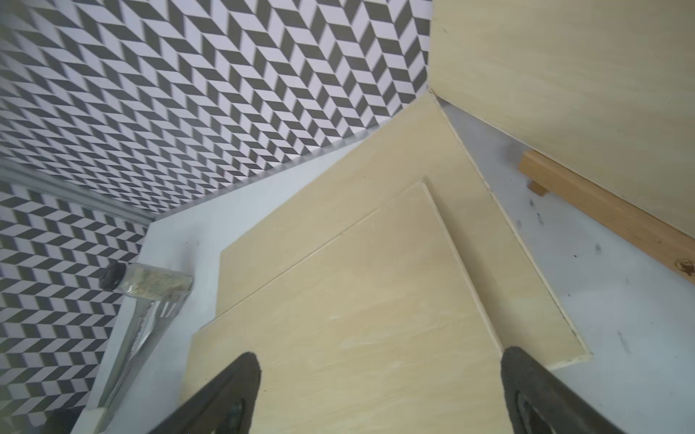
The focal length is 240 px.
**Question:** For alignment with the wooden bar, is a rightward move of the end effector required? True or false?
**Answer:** True

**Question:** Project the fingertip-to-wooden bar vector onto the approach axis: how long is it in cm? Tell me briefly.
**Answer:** 12.1cm more.

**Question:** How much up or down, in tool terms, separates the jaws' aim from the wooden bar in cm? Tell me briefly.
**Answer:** The wooden bar is 0.4cm up.

